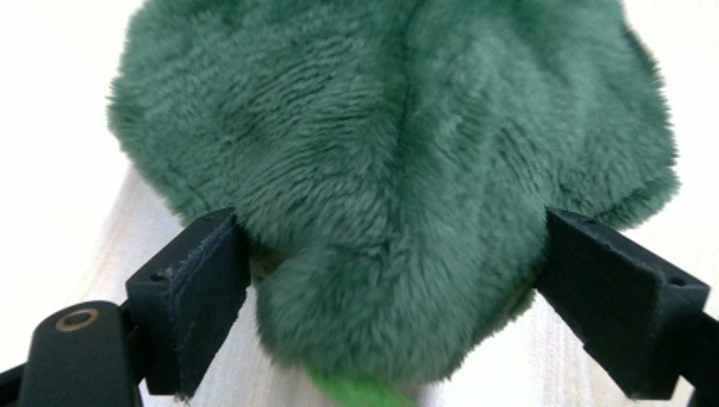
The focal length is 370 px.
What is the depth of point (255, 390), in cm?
12.7
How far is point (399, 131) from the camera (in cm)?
7.6
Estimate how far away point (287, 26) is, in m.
0.082
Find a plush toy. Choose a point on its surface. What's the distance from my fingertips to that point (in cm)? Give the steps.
Where the fingertips would meet: pixel (390, 228), depth ~ 11.4 cm
Plush toy: pixel (399, 178), depth ~ 7.4 cm
Ahead = object depth - fingertip depth = 7.4 - 11.4 = -4.0 cm
Right of the fingertips ~ -0.2 cm
Down from the fingertips ~ -1.2 cm
Straight-line distance = sqrt(ahead**2 + right**2 + down**2) = sqrt((-4.0)**2 + (-0.2)**2 + (-1.2)**2) = 4.2 cm
